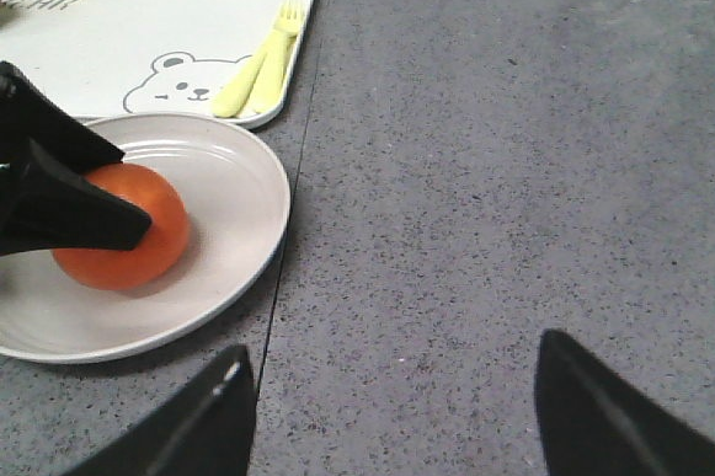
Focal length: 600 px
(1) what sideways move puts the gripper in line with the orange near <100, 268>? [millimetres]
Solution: Best guess: 152 mm left.
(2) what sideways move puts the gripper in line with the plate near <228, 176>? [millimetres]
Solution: Best guess: 114 mm left.
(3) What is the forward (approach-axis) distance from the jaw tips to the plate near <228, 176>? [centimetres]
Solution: 29.4 cm.
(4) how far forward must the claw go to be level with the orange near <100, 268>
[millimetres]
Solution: Approximately 184 mm.
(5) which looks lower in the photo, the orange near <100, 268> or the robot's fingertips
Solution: In the photo, the robot's fingertips appear lower than the orange near <100, 268>.
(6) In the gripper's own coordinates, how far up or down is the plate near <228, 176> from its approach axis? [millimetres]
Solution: Move 47 mm down.
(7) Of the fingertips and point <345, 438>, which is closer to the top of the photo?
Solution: The fingertips are nearer the top of the photo than point <345, 438>.
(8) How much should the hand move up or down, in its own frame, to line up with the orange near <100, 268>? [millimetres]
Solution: It's 63 mm down in the gripper's frame.
